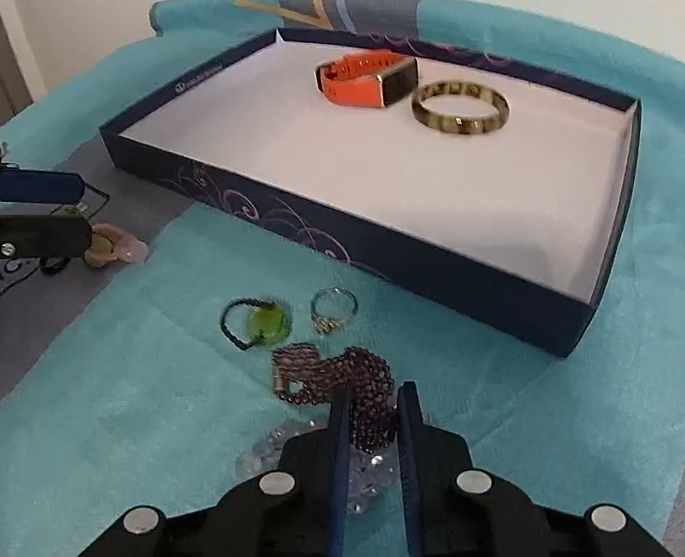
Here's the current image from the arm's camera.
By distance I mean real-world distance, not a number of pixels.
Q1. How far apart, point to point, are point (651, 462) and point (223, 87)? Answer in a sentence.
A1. A string stretched from point (651, 462) to point (223, 87) would measure 35.2 cm.

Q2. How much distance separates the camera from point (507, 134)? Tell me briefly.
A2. Point (507, 134) is at a depth of 23.6 cm.

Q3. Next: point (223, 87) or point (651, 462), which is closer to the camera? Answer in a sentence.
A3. Of point (223, 87) and point (651, 462), the lower depth value goes to point (651, 462).

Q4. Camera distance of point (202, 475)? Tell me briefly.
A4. From the lens, point (202, 475) is about 13.1 cm away.

